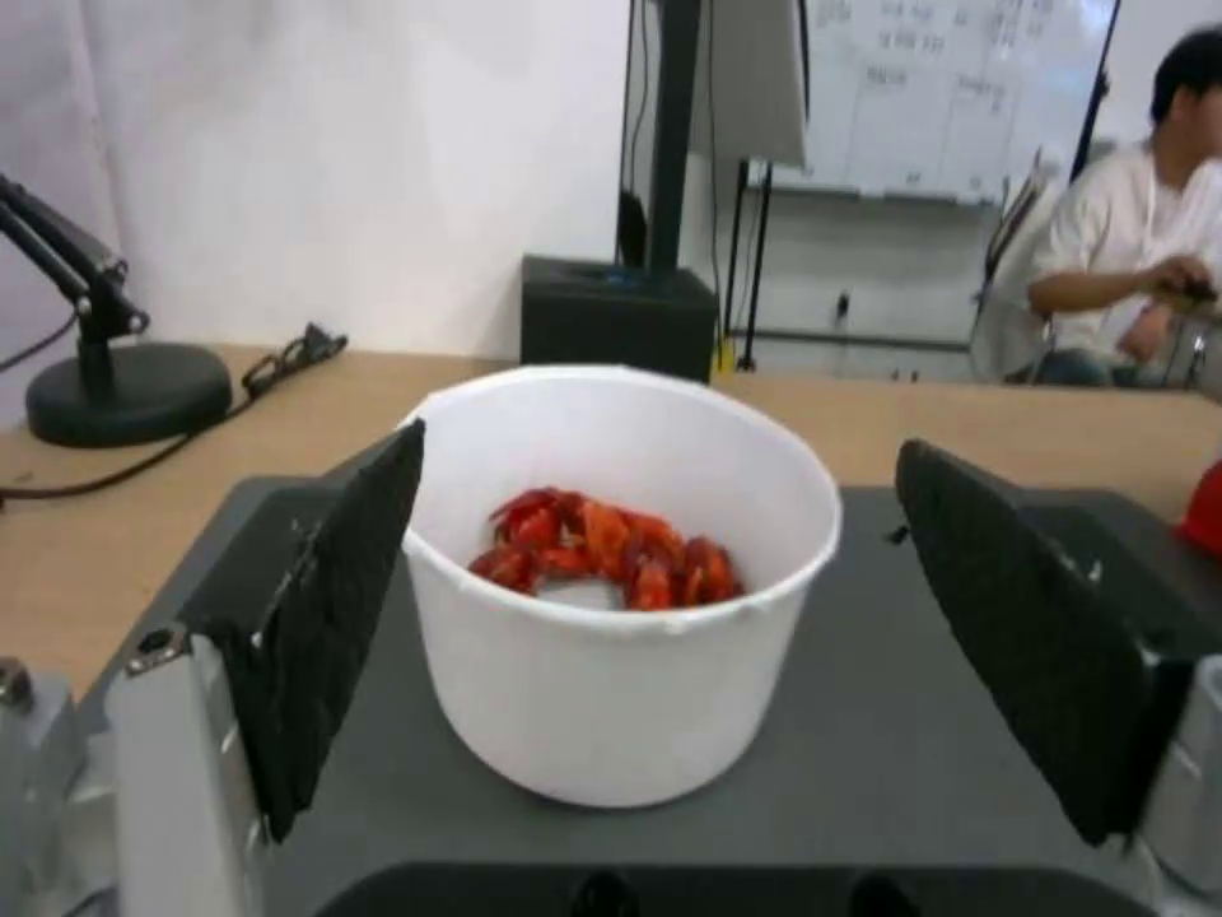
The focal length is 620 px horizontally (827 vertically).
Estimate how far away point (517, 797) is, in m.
0.29
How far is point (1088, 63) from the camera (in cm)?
268.0
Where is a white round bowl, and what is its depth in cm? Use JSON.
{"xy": [592, 704], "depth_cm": 25.9}
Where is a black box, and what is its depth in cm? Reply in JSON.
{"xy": [587, 310], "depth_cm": 62.3}
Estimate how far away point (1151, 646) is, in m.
0.07
